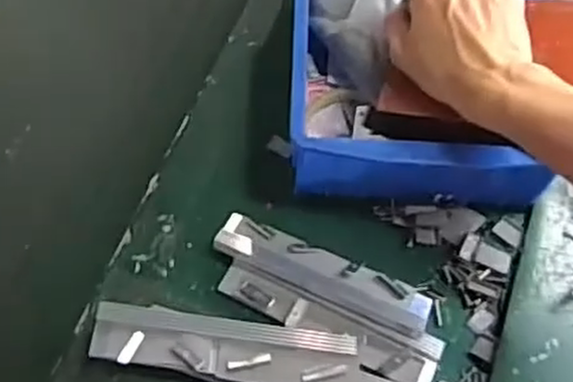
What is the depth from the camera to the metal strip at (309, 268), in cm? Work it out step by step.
Opposite edges: (220, 230), (429, 320)
Physical size across the line of sight: about 17.0 cm
Size in pixels = sqrt((429 - 220)^2 + (320 - 230)^2) = 228 px
Focal length: about 730 px
Distance from the camera = focal length * physical size / size in pixels = 730 * 17.0 / 228 = 54.4 cm
